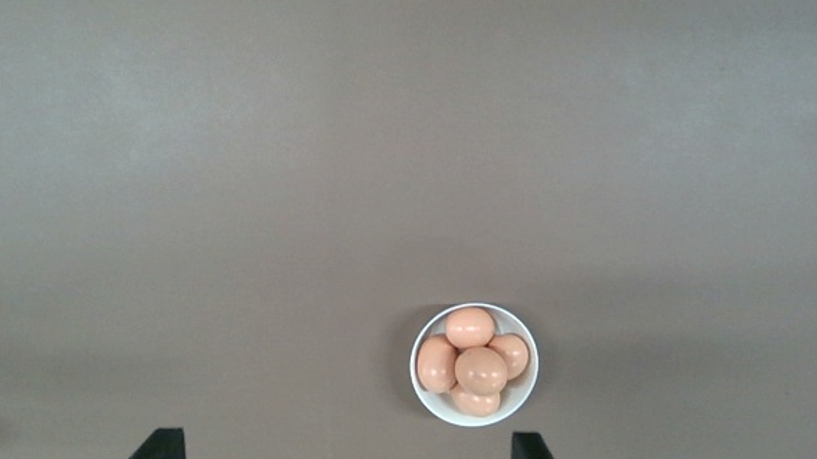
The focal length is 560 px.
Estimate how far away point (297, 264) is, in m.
0.545
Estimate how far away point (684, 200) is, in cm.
54.1
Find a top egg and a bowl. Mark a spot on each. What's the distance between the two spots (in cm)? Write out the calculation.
Top egg: pixel (470, 324), depth ≈ 50.4 cm
Bowl: pixel (519, 389), depth ≈ 52.1 cm
Gap in the image plane ≈ 8.0 cm
Depth gap = 52.1 − 50.4 = 1.7 cm
Straight-line distance = √(gap in the image plane² + depth gap²) = √(8.0² + 1.7²) = 8.2 cm
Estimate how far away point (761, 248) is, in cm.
54.8
